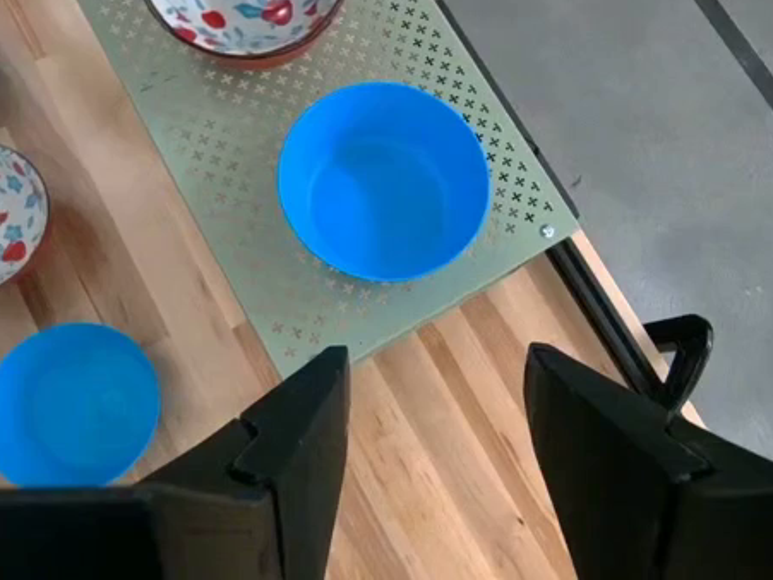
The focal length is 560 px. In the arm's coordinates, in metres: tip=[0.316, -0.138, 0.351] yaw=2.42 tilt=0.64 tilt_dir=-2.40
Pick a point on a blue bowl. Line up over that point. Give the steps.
Blue bowl: pixel (384, 175)
Going straight down, the gripper lands at: (367, 412)
Offset right in the image ≈ 0.003 m
Offset up in the image ≈ 0.144 m
Image right, in the arm's axes = (cos(yaw), sin(yaw)) = (cos(2.42), sin(2.42)) = (-0.751, 0.661)
Image up, in the arm's axes = (-sin(yaw), cos(yaw)) = (-0.661, -0.751)
Move = offset right · image right + offset up · image up = 0.003 · (-0.751, 0.661) + 0.144 · (-0.661, -0.751) = (-0.097, -0.106) m
Target = tip + move = (0.316, -0.138) + (-0.097, -0.106) = (0.219, -0.244) m
Distance to move = √((-0.097)² + (-0.106)²) = 0.144 m
Lined up before moving (within 0.02 m)? 0.144 ≥ 0.02, so no
